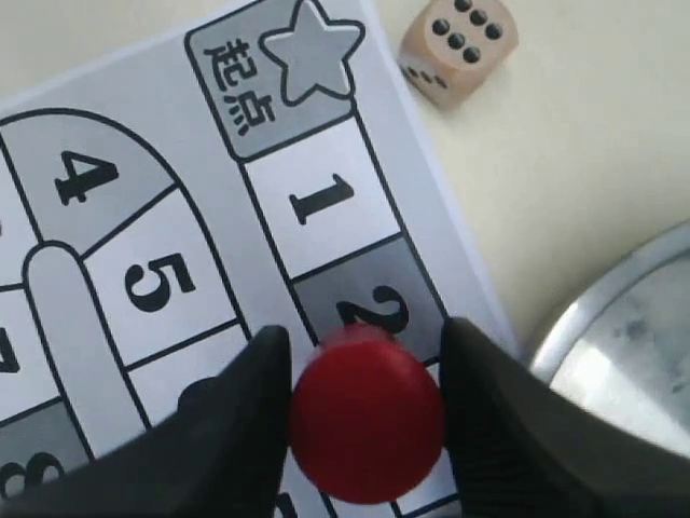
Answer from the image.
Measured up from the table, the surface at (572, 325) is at 44 mm.
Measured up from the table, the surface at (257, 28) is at 0 mm.
